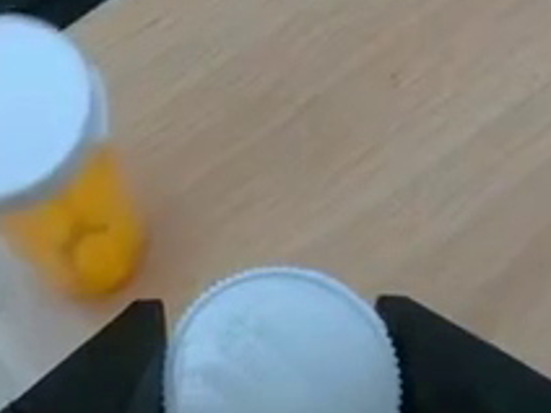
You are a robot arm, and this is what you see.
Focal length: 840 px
Input: Distance from the orange bottle at (281,383) to the surface at (245,237)?
Output: About 68 mm, straight-line.
Input: Distance from the surface at (219,242) to the surface at (24,42)?
Output: About 64 mm, straight-line.
Input: Distance from the surface at (68,45) to the surface at (463,16)?
Output: About 95 mm, straight-line.
Input: Distance from the surface at (35,279) to the surface at (393,253)?
Output: About 67 mm, straight-line.
Input: From where this photo was taken, how far away is the orange bottle at (281,383)?
Output: That's 91 mm.
Input: How far off is the surface at (24,42) from whoever took this picture?
Output: About 104 mm from the camera.
Input: How far is the surface at (35,279) from me, looking through this camera?
Output: Estimated at 155 mm.
